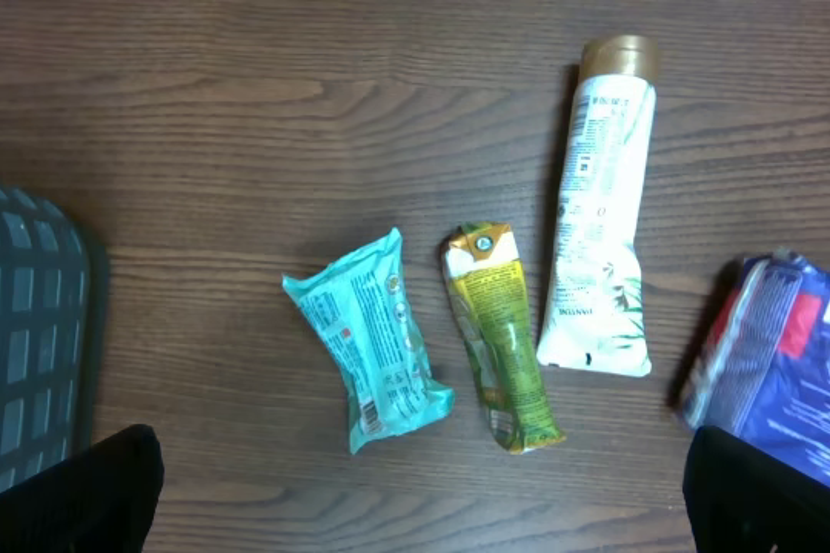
If the goal is to get the grey basket near [6, 277] nearer the photo's vertical midline, should I tap its right or left side? -> left
Would panning the wrist camera slightly left bring the grey basket near [6, 277] nearer the image centre? -> yes
